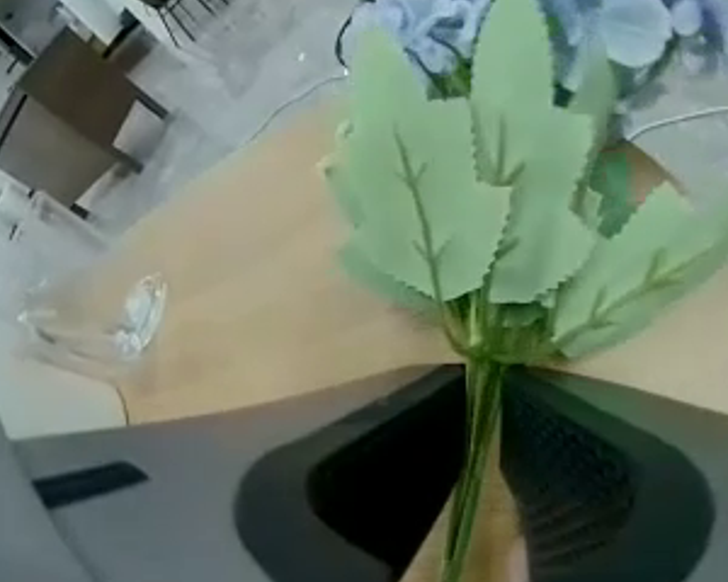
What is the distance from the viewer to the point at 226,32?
2.06 m

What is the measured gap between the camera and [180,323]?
0.770 ft

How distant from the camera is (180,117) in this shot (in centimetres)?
183.0

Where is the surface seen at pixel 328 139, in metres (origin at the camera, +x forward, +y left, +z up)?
(0.203, 0.023, 0.085)

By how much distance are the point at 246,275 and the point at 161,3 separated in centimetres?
331.8

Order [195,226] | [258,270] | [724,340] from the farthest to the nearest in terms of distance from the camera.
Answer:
1. [195,226]
2. [258,270]
3. [724,340]

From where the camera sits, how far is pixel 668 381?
83mm

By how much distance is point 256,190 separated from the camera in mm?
231

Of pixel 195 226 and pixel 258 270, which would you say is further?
pixel 195 226

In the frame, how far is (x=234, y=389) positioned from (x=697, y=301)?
197 millimetres

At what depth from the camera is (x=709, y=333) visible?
77 millimetres

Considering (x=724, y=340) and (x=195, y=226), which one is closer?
(x=724, y=340)

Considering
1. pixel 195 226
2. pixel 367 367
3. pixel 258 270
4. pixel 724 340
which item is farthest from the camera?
pixel 195 226

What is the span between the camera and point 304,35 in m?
1.37

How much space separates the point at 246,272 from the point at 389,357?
10.4cm

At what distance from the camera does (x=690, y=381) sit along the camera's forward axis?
7.9cm

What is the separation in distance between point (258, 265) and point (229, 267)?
27mm

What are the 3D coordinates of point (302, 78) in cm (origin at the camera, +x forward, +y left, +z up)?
(121.3, 26.3, 73.9)

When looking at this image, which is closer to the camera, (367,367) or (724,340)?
(724,340)

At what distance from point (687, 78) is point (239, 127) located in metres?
1.46

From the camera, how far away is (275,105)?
4.090 ft

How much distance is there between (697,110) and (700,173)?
0.473 feet

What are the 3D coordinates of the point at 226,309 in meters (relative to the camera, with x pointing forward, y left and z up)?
(0.211, 0.074, -0.011)
